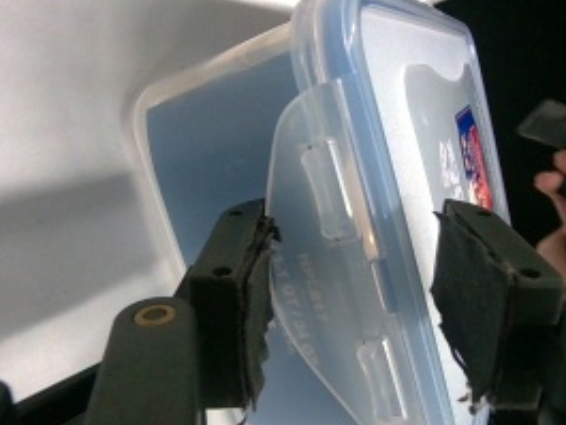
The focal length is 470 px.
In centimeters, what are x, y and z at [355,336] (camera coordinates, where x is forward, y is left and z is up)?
(9.6, -1.5, -2.6)

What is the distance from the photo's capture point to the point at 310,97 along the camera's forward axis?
0.084 m

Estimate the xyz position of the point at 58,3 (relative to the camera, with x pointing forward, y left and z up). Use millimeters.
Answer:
(125, 58, 55)

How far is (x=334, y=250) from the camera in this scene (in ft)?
0.300

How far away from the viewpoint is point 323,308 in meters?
0.098

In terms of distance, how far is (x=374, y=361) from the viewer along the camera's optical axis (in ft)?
0.313

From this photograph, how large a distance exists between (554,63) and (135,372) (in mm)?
886

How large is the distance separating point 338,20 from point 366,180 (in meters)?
0.028

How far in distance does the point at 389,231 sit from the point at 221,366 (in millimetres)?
39

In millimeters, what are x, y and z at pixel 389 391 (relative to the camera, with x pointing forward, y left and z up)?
(95, -23, -38)

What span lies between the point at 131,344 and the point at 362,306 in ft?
0.159

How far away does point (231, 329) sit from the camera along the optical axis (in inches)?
2.90

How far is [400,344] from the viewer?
0.093m

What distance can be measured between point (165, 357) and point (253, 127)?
58 millimetres

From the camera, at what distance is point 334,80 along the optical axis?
0.269 feet

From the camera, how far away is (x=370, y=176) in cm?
8.4

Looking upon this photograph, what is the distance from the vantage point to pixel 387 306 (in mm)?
92
